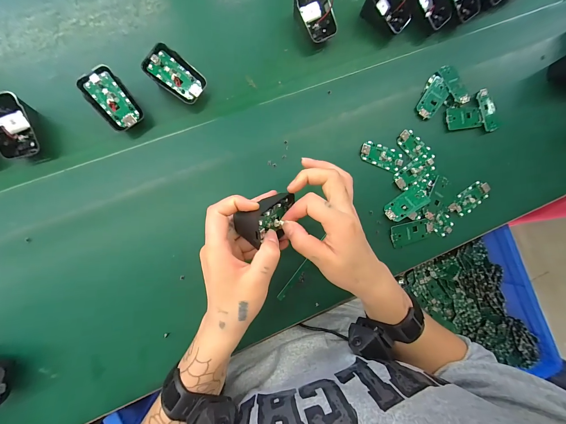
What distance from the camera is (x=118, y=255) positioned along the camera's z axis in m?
0.31

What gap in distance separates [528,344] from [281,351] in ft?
2.57

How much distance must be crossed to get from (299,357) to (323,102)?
35.6cm

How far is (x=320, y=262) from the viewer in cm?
24.6

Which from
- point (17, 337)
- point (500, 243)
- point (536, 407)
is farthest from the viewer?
point (500, 243)

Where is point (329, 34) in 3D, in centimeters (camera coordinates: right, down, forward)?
(6.6, -25.4, 35.6)

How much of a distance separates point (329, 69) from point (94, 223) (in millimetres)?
376

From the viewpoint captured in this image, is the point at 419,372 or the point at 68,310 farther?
the point at 68,310

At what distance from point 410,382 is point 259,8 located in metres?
0.50

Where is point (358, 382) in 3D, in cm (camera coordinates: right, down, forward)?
(7.3, 16.6, 24.3)

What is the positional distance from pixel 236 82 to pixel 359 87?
0.18 metres

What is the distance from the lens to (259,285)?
0.747 feet

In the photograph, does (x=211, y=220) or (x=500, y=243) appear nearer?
(x=211, y=220)

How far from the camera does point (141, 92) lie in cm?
33.9

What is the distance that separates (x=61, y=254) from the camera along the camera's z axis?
0.30 metres

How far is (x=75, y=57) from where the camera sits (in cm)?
32.9

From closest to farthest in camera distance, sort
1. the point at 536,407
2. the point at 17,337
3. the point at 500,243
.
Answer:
the point at 536,407, the point at 17,337, the point at 500,243

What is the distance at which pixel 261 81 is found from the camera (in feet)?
1.17

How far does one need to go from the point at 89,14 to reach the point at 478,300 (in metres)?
1.06

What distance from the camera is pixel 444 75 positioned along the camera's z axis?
0.37 m

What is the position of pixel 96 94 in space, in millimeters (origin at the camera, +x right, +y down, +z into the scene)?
(-223, -140, 298)

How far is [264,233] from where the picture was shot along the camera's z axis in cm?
23.8

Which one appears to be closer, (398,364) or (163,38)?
(398,364)
